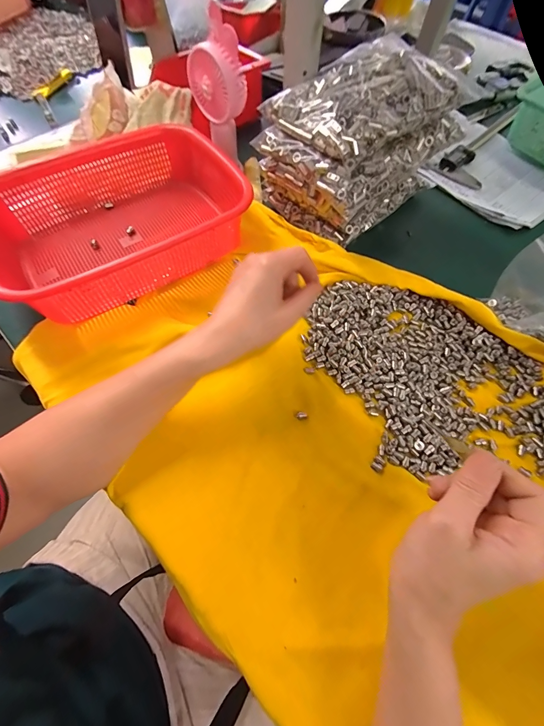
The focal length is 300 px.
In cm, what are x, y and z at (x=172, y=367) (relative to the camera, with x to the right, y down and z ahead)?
(-7.6, 0.3, 23.2)

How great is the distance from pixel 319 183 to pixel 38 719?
1.532 ft

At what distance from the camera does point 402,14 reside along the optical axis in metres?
0.678

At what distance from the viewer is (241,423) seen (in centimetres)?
29.5

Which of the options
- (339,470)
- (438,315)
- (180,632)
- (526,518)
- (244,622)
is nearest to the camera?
(526,518)

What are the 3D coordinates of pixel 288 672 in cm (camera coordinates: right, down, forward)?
(1.2, 21.9, 21.4)

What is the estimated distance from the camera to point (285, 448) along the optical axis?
0.287 m

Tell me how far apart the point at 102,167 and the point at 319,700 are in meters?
0.577

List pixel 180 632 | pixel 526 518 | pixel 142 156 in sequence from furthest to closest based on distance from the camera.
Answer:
1. pixel 180 632
2. pixel 142 156
3. pixel 526 518

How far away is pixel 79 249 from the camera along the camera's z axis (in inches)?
16.74

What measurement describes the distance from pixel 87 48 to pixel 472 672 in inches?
45.19

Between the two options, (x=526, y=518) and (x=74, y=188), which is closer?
(x=526, y=518)

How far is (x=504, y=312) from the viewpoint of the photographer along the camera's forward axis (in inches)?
13.69

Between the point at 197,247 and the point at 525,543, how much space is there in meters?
0.362

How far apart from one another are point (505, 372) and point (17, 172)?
594 millimetres

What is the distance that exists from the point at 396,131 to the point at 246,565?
443 mm

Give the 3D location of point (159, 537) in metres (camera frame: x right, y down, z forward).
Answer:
(-0.093, 0.144, 0.250)

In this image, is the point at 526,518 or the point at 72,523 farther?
the point at 72,523

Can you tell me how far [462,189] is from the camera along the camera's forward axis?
47.5 cm

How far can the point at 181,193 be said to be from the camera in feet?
1.483

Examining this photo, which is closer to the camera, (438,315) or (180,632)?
(438,315)

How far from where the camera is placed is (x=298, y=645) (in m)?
0.222

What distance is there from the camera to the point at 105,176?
40.2cm
